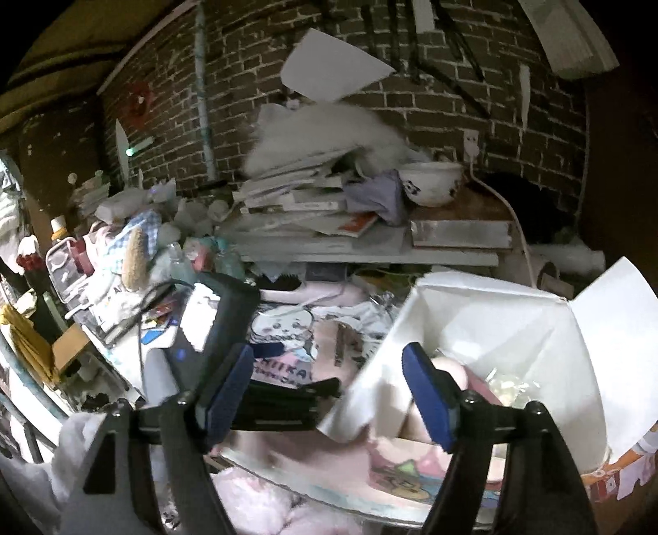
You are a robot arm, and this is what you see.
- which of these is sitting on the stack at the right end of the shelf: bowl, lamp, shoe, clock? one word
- bowl
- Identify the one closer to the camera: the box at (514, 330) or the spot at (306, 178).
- The box at (514, 330).
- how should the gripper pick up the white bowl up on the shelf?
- gently by the rim, keep it level
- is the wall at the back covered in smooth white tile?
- no, it's bare brick
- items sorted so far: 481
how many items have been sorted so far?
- 481 items
